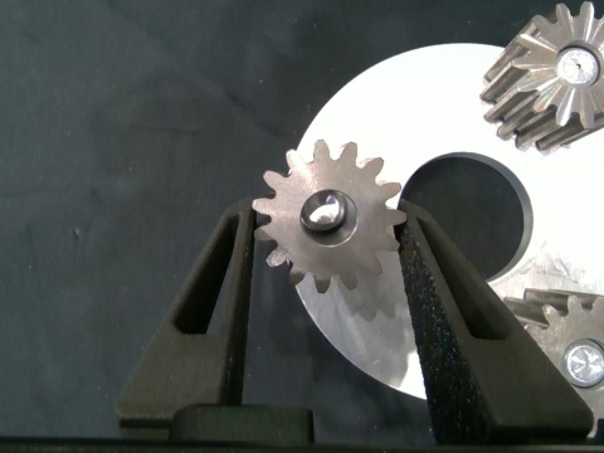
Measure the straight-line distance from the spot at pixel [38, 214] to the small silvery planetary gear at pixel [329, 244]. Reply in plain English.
roughly 5 in
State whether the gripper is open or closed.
The gripper is partly open, with its fingers on either side of a gear.
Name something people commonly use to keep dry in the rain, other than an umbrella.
A raincoat
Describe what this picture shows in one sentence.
Two dark gripper fingers hold a silvery toothed gear above a shiny ring-shaped metal plate with two more gears on it, all against a dark surface.
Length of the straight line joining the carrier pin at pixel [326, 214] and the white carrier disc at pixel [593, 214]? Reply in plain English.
It comes to 4 in.
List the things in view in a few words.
Gears, metal disc, gripper fingers, dark surface
